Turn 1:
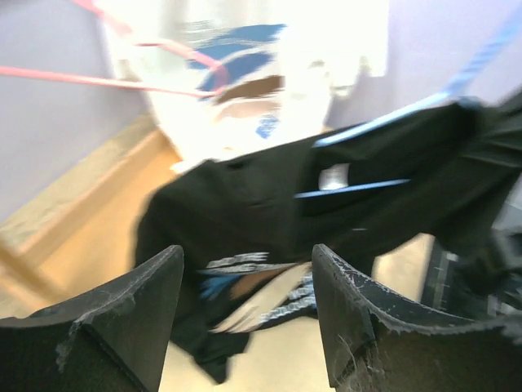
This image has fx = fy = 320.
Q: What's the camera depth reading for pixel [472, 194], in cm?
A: 30.8
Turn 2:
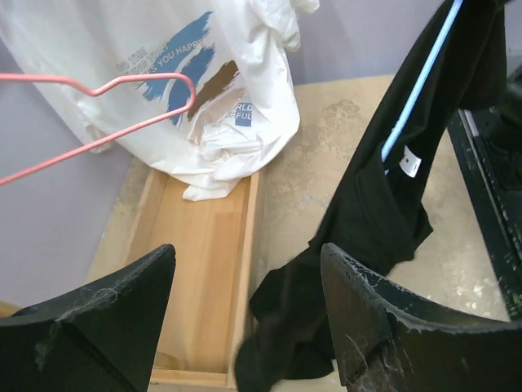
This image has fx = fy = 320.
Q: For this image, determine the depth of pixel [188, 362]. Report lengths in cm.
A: 47.8
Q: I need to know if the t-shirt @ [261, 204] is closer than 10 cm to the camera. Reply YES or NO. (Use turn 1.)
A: NO
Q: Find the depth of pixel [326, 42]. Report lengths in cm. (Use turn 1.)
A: 50.2
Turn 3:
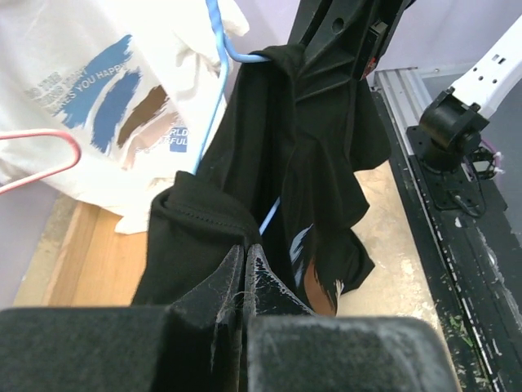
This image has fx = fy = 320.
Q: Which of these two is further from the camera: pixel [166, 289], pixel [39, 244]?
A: pixel [39, 244]
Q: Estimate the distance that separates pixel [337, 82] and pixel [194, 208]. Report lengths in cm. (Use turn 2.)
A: 46.2
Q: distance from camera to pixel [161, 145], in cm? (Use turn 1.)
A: 66.8
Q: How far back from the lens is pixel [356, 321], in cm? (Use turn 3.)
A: 3.3
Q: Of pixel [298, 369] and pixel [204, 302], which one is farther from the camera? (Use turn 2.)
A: pixel [204, 302]
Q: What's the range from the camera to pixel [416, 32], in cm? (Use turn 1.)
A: 61.4
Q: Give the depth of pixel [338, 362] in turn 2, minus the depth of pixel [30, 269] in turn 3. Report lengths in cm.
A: -46.9
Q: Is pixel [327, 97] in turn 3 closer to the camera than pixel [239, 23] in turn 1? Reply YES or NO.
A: YES
